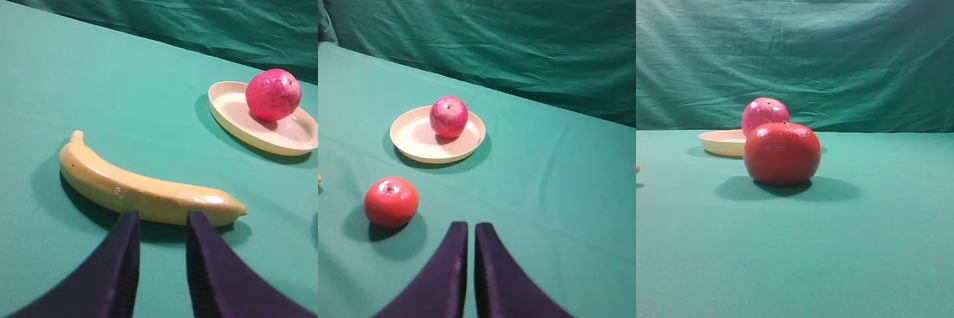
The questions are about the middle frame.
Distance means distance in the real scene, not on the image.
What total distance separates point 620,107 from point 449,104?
391mm

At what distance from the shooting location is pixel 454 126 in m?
0.621

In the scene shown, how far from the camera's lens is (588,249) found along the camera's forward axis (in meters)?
0.481

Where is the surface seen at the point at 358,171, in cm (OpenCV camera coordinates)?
(-20.2, 2.1, 57.6)

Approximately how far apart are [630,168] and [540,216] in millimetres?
222

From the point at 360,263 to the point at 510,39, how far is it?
0.584 m

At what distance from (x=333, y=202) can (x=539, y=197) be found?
1.056 ft

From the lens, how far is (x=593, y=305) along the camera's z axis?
418 mm

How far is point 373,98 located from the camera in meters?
0.769

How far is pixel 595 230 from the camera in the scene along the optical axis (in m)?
0.509

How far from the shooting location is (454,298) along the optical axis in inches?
3.02

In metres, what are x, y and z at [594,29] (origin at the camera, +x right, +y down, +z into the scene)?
(0.238, -0.263, 0.694)

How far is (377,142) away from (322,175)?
0.118 m

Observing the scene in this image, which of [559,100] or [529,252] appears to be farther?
[559,100]

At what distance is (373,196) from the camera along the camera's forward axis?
45.5cm

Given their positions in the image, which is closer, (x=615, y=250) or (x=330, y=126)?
(x=615, y=250)

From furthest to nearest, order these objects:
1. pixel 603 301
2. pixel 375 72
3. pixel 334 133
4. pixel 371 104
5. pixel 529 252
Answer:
pixel 375 72
pixel 371 104
pixel 334 133
pixel 529 252
pixel 603 301

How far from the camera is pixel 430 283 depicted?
0.271 feet

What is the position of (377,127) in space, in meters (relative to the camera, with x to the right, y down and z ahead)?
(-0.200, -0.064, 0.680)

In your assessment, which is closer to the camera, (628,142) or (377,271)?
(377,271)

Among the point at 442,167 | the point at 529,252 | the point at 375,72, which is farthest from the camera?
the point at 375,72

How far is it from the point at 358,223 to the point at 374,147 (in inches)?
7.15

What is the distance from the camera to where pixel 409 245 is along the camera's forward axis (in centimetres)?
46.4
